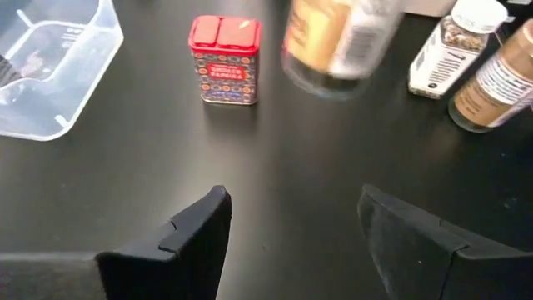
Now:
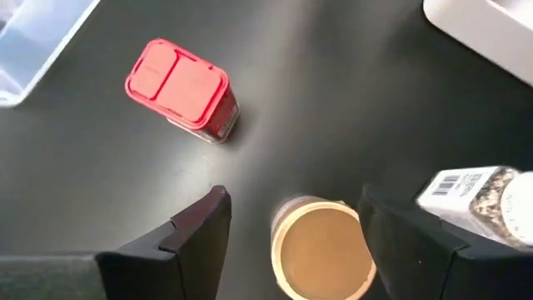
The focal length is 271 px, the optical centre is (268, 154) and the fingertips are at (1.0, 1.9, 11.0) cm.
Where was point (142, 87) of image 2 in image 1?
[203, 39]
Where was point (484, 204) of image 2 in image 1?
[447, 35]
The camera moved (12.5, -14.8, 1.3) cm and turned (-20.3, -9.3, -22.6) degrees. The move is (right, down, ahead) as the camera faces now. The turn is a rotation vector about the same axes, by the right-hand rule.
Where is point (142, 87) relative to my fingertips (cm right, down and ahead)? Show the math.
Same point in image 1: (203, 39)
Lens distortion: small
Corrected for the turn = (203, 39) rotated by (20.3, 9.3, 22.6) degrees = (320, -109)
Parallax in y = -109 − 87 = -196 px
Pixels from centre = -109 − 154 = -263 px
Depth = (focal length × move down − pixels from centre × move ahead) / parallax = (271 × (-14.8) − (-263) × 1.3) / (-196) = (-4010.8 − (-341.9)) / (-196) = -3668.9 / (-196) = 18.7 cm
Right of the camera = (x − centre x) × depth / focal length = (142 − 268) × 18.7 / 271 = -8.7 cm
Down from the camera = (y − centre y) × depth / focal length = (87 − 154) × 18.7 / 271 = -4.6 cm
From the fingertips = (right, down, depth) − fingertips = (-8.7, -4.6, 18.7) − (1.0, 1.9, 11.0) = (-9.7, -6.5, 7.7) cm
Is that point where the fingertips would close? no
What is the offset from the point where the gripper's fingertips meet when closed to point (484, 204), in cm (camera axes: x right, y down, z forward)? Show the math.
Same point in image 1: (447, 35)
Lens distortion: small
Corrected for the turn = (447, 35) rotated by (20.3, 9.3, 22.6) degrees = (642, -6)
Parallax in y = -6 − 204 = -210 px
Pixels from centre = -6 − 154 = -160 px
Depth = (focal length × move down − pixels from centre × move ahead) / parallax = (271 × (-14.8) − (-160) × 1.3) / (-210) = (-4010.8 − (-208)) / (-210) = -3802.8 / (-210) = 18.1 cm
Right of the camera ≈ 14.6 cm
Down from the camera ≈ 3.4 cm
From the fingertips = (right, down, depth) − fingertips = (14.6, 3.4, 18.1) − (1.0, 1.9, 11.0) = (13.6, 1.5, 7.1) cm
Is that point where the fingertips would close? no
